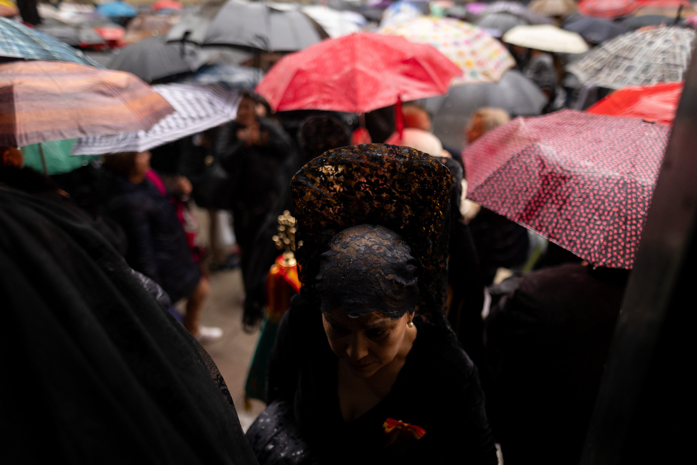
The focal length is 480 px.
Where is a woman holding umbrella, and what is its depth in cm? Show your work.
Location: (254, 169)
Edges: (245, 278), (256, 98)
Apparent span = √((256 − 245)² + (278 − 98)²) = 180 px
Real span ≈ 117.9 cm
Distance = focal length × real span / apparent span = 480 × 117.9 / 180 = 314.4 cm
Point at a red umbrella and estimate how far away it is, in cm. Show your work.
Location: (357, 74)
Edges: (256, 86), (456, 65)
Apparent span = √((456 − 256)² + (86 − 65)²) = 201 px
Real span ≈ 94.8 cm
Distance = focal length × real span / apparent span = 480 × 94.8 / 201 = 226.4 cm
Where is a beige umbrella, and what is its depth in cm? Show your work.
Location: (546, 39)
Edges: (504, 34), (588, 45)
Apparent span = √((588 − 504)² + (45 − 34)²) = 85 px
Real span ≈ 79.1 cm
Distance = focal length × real span / apparent span = 480 × 79.1 / 85 = 446.7 cm
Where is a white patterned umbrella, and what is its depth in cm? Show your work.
Location: (173, 125)
Edges: (72, 153), (237, 93)
Apparent span = √((237 − 72)² + (153 − 93)²) = 176 px
Real span ≈ 83.8 cm
Distance = focal length × real span / apparent span = 480 × 83.8 / 176 = 228.5 cm
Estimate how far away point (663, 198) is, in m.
0.914
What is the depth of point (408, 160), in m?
1.337
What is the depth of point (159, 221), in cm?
253.5
